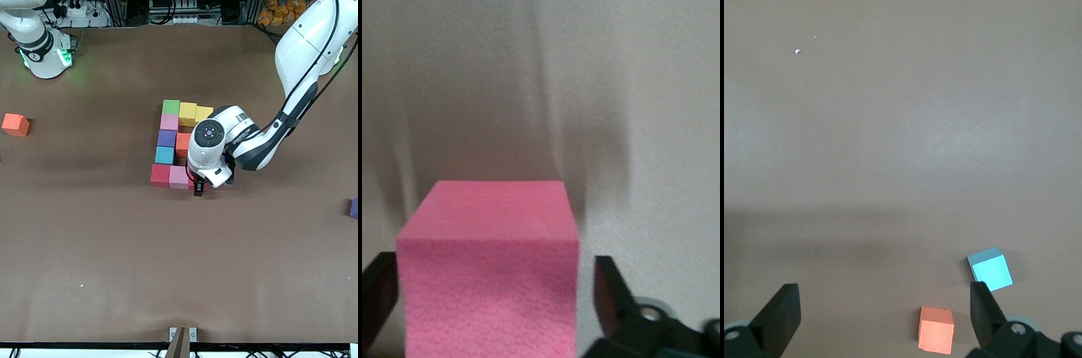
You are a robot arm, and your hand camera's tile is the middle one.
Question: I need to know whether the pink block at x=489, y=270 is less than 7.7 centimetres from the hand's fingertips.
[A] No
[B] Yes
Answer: B

